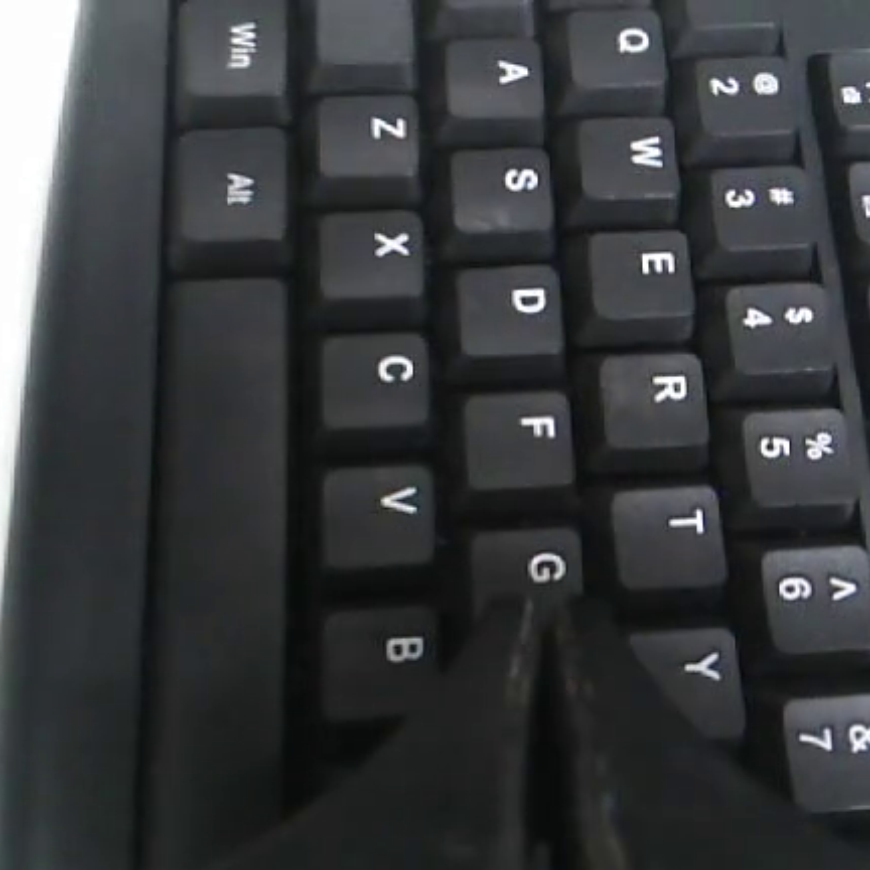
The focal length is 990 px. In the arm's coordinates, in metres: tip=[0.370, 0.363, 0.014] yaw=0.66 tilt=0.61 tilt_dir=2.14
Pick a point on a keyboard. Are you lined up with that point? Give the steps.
Keyboard: pixel (450, 307)
Going straight down, the gripper lands at: (541, 720)
Gap right in the image ≈ -0.013 m
Gap up in the image ≈ 0.056 m
Image right, in the arm's axes = (cos(yaw), sin(yaw)) = (cos(0.66), sin(0.66)) = (0.790, 0.613)
Image up, in the arm's axes = (-sin(yaw), cos(yaw)) = (-0.613, 0.790)
Move = gap right * image right + gap up * image up = -0.013 * (0.790, 0.613) + 0.056 * (-0.613, 0.790) = (-0.045, 0.036) m
Goal = tip + move = (0.370, 0.363) + (-0.045, 0.036) = (0.325, 0.399) m
Distance to move = sqrt((-0.045)^2 + 0.036^2) = 0.058 m
Lined up (within 0.02 m)? 0.058 >= 0.02, so no
